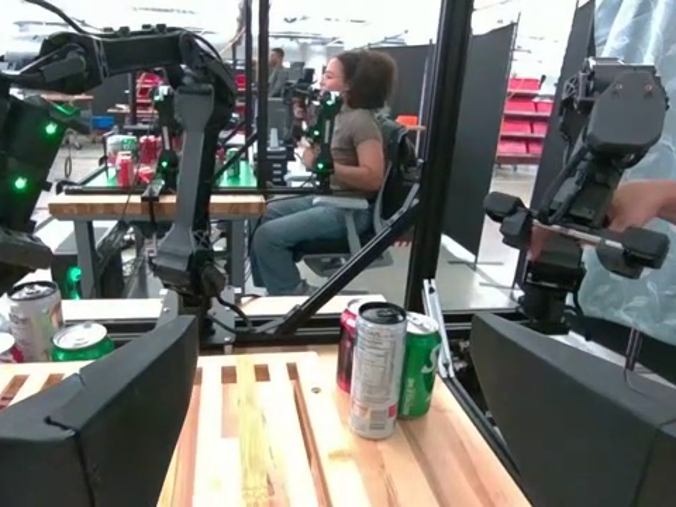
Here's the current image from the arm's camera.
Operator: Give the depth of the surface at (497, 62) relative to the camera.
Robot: 3.364 metres
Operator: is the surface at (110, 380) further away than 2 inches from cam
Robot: yes
